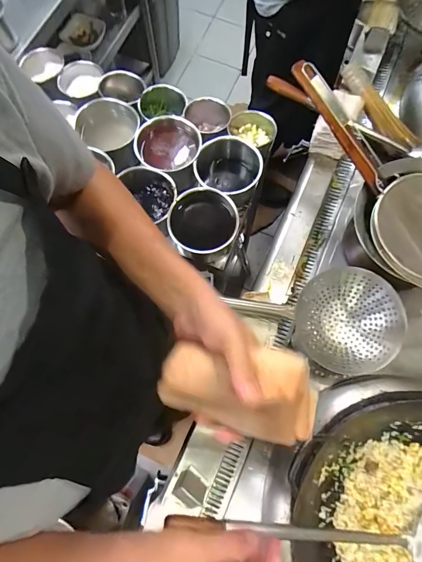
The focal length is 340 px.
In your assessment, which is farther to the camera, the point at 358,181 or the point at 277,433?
the point at 358,181

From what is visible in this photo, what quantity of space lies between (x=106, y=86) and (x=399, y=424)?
102.1 cm

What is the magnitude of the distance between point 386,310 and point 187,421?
91.0cm

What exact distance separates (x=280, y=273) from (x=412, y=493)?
0.479m

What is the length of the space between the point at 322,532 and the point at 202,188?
0.671 metres

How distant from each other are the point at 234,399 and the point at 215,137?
67.3cm

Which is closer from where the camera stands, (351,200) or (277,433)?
(277,433)

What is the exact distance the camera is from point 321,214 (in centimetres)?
89.9

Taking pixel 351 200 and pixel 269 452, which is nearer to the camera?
pixel 269 452

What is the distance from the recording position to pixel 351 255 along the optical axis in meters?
0.863

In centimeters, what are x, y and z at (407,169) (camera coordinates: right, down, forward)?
(42.2, -24.1, 73.1)

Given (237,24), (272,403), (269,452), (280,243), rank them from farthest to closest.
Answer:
(237,24) > (280,243) > (269,452) > (272,403)

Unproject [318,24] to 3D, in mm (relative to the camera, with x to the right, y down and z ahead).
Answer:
(288, -684, 907)

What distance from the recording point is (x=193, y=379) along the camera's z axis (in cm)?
32.5

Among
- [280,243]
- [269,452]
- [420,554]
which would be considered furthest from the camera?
[280,243]

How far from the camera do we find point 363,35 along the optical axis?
3.284 feet

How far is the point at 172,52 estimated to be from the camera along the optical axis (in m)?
1.856

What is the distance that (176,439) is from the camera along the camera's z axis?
1.346 metres

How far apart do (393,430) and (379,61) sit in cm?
96.1

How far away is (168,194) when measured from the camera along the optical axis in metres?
0.823

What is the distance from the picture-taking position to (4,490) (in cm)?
24.1

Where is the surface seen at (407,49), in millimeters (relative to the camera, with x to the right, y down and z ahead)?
(622, -732, 1076)

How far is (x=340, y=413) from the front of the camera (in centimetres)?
67.2
